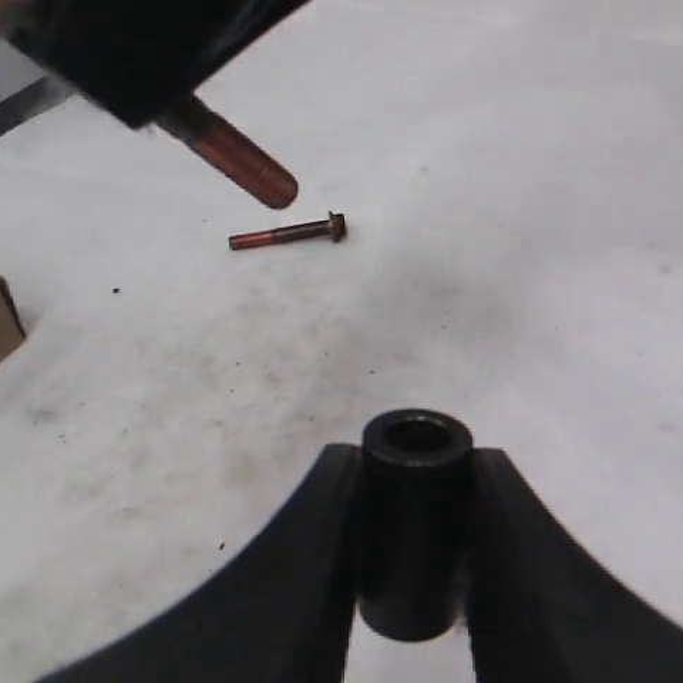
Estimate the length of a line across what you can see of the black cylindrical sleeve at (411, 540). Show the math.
Actual size: about 3.7 cm
Edges: (403, 641), (422, 410)
Apparent size = sqrt((422 - 403)^2 + (641 - 410)^2) = 232 px
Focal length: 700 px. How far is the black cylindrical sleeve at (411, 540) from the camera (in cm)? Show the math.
Depth = focal length * actual size / apparent size = 700 * 3.7 / 232 = 11.2 cm
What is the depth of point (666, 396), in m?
0.342
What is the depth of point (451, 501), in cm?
10.6
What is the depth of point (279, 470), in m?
0.317
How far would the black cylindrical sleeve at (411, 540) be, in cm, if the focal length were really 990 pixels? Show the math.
Depth = focal length * actual size / apparent size = 990 * 3.7 / 232 = 15.8 cm
